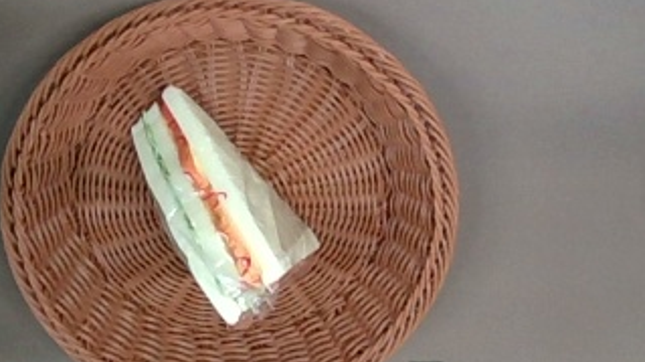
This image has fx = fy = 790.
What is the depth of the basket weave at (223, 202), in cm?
50.4
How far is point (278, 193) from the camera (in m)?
0.533
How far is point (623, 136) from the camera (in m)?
0.557
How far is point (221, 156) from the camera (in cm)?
47.1
